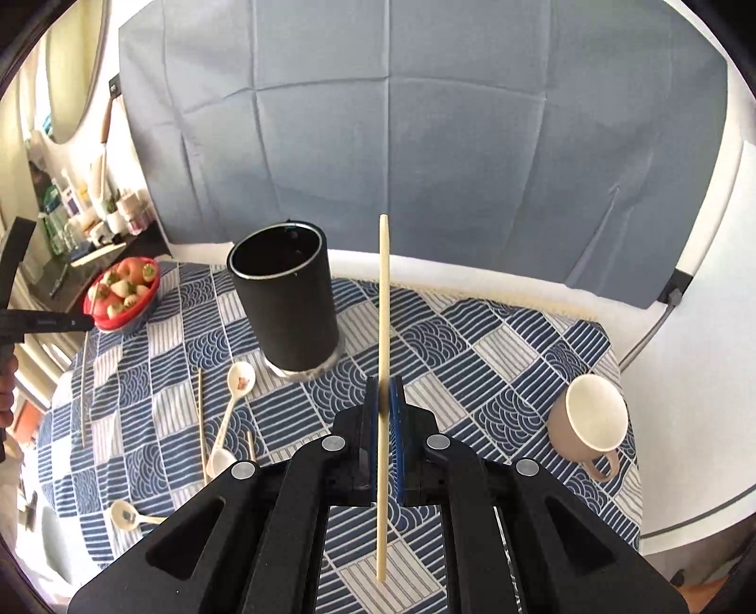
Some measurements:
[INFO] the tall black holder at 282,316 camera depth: 280 mm
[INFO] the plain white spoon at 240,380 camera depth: 346 mm
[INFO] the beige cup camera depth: 271 mm
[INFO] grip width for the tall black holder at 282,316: 96 mm
